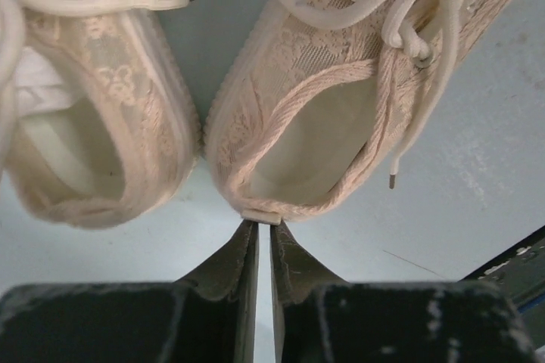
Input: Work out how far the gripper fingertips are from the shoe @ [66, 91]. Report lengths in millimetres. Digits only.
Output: 96
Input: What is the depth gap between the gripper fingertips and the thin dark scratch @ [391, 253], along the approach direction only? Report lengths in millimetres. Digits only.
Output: 33
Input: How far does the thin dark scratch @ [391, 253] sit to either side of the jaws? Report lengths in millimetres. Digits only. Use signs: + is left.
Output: -96
